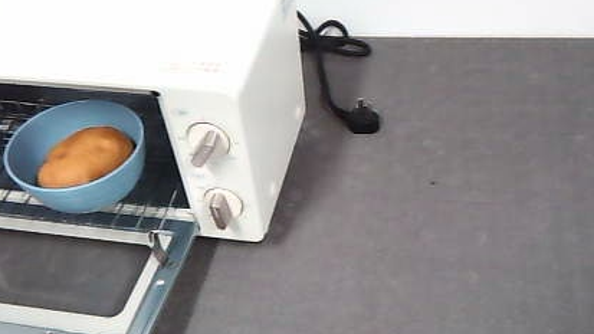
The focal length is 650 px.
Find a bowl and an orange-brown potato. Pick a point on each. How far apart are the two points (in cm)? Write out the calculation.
Bowl: pixel (48, 127), depth ≈ 59.0 cm
Orange-brown potato: pixel (92, 151), depth ≈ 55.4 cm
Difference in the image plane ≈ 5.9 cm
Depth difference = 59.0 - 55.4 = 3.6 cm
Straight-line distance = sqrt(difference in the image plane^2 + depth difference^2) = sqrt(5.9^2 + 3.6^2) = 6.9 cm
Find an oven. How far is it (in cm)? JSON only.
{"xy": [10, 36], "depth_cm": 55.5}
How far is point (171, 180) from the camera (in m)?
0.644
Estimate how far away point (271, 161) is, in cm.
62.2
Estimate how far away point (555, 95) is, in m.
0.786
